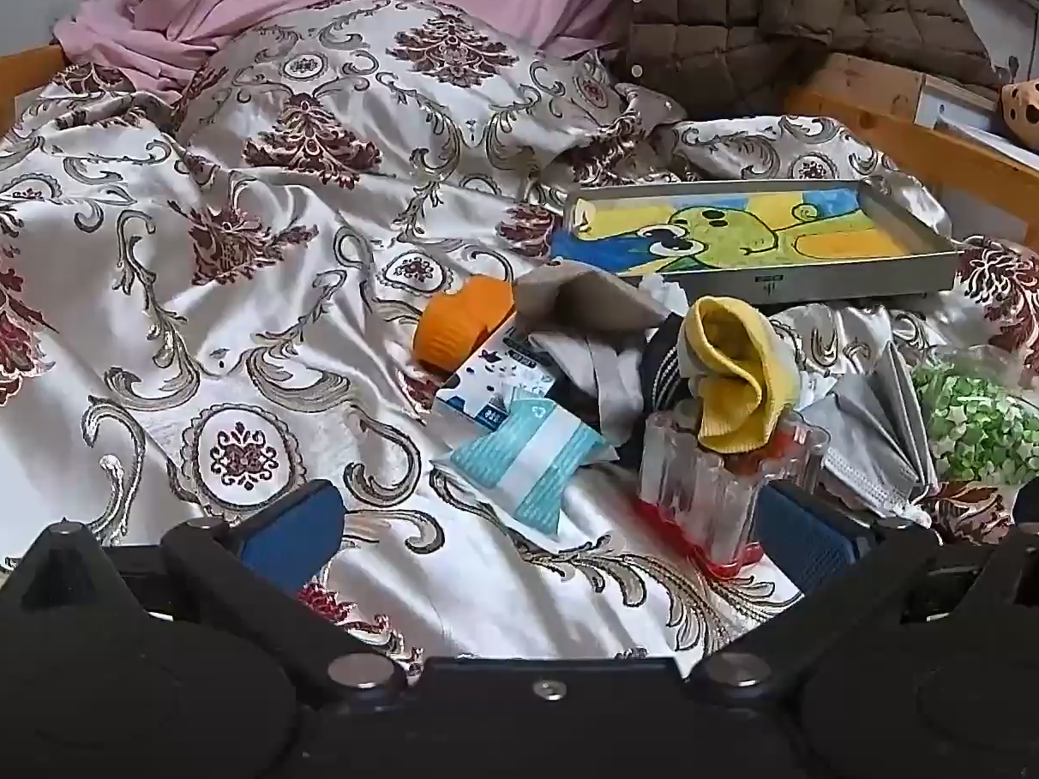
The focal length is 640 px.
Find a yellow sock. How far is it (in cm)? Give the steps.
Pixel: (732, 375)
Opposite edges: (722, 297), (758, 452)
Apparent size = √((758 − 722)² + (452 − 297)²) = 159 px
Real size ≈ 7.6 cm
Depth = focal length × real size / apparent size = 640 × 7.6 / 159 = 30.6 cm
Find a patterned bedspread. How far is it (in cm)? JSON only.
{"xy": [115, 298], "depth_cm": 32.6}
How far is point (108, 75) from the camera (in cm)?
66.9
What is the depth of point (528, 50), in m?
0.857
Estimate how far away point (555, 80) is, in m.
0.827
